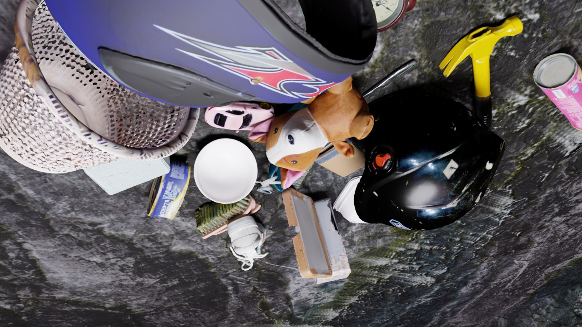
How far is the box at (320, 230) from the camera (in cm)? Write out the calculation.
Opposite edges: (292, 188), (316, 283)
Actual span parallel to the image plane ≈ 21.3 cm
Span in the image = √((316 − 292)² + (283 − 188)²) = 98 px
Focal length ≈ 420 px
Depth = focal length × actual span / span in the image = 420 × 21.3 / 98 = 91.3 cm
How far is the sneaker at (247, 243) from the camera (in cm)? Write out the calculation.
Opposite edges: (247, 215), (247, 270)
Actual span parallel to the image plane ≈ 12.7 cm
Span in the image = 270 − 215 = 55 px
Depth = focal length × actual span / span in the image = 420 × 12.7 / 55 = 97.0 cm
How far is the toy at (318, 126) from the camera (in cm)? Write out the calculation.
Opposite edges: (268, 160), (368, 108)
Actual span parallel to the image plane ≈ 18.5 cm
Span in the image = √((368 − 268)² + (160 − 108)²) = 113 px
Depth = focal length × actual span / span in the image = 420 × 18.5 / 113 = 68.8 cm
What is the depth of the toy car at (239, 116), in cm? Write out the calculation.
Opposite edges: (204, 116), (274, 116)
Actual span parallel to the image plane ≈ 11.9 cm
Span in the image = 274 − 204 = 70 px
Depth = focal length × actual span / span in the image = 420 × 11.9 / 70 = 71.4 cm
